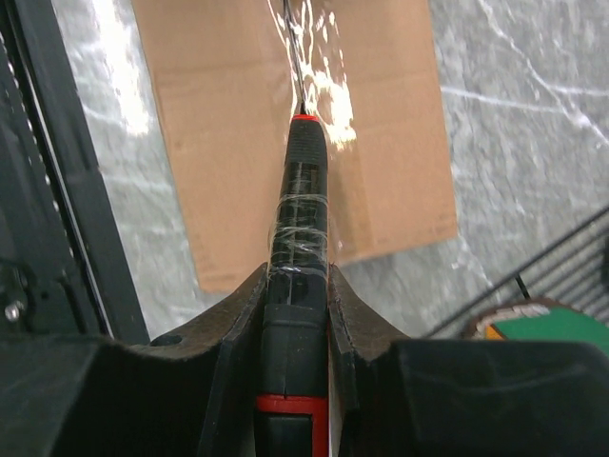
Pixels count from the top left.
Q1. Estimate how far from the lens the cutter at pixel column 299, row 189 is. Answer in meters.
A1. 0.13 metres.

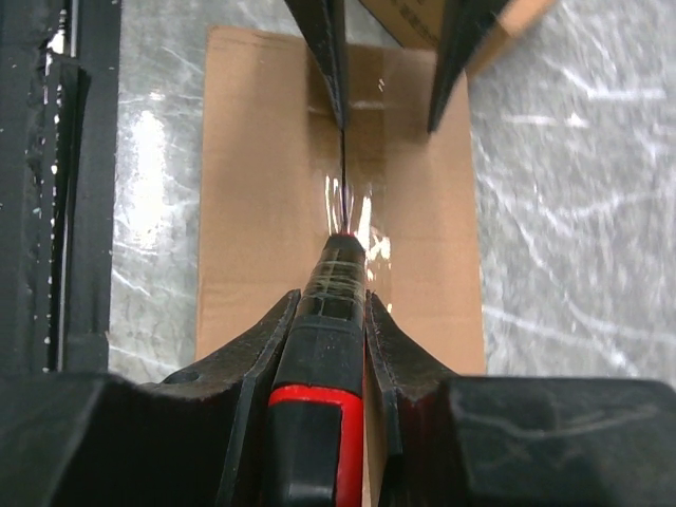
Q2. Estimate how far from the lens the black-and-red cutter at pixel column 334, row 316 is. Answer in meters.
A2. 0.11 metres.

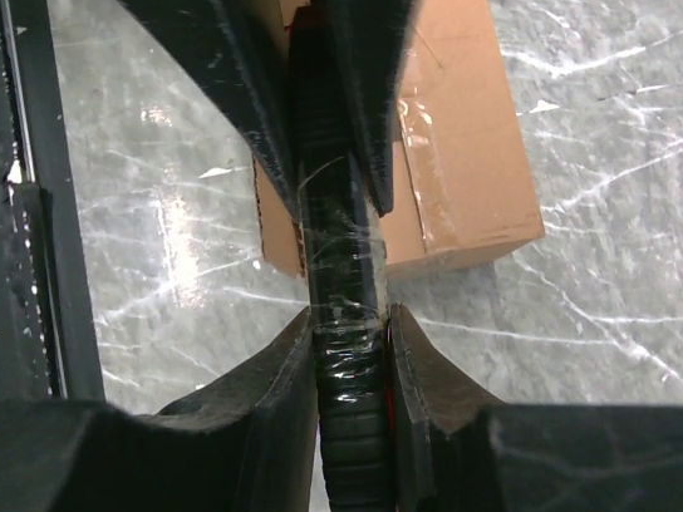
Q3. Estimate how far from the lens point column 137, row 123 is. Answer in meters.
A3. 0.43 metres.

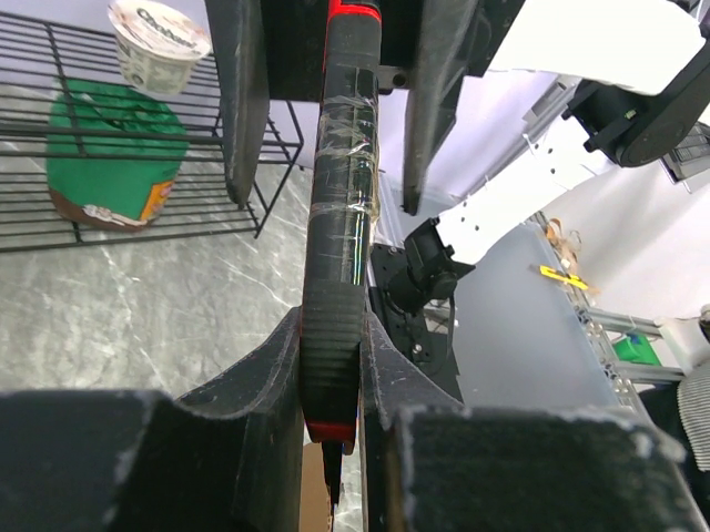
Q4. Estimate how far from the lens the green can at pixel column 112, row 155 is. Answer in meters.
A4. 0.39 metres.

